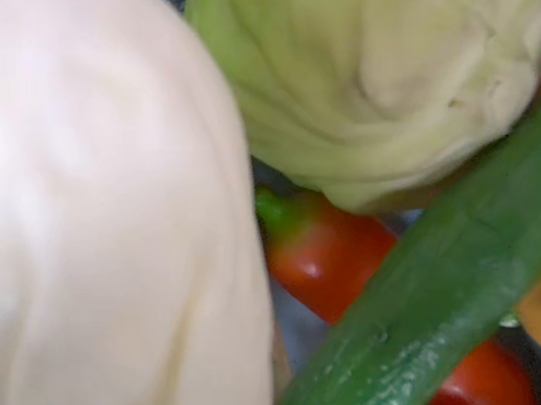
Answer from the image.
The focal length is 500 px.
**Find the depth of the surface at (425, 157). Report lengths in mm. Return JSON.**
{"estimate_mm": 139}

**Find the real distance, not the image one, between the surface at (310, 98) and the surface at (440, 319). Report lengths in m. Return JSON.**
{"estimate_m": 0.059}

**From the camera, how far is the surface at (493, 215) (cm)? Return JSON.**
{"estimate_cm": 13.9}

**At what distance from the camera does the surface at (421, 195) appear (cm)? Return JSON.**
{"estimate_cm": 15.5}

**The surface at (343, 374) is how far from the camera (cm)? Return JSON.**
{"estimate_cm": 14.3}

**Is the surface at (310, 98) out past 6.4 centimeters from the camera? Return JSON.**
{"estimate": true}

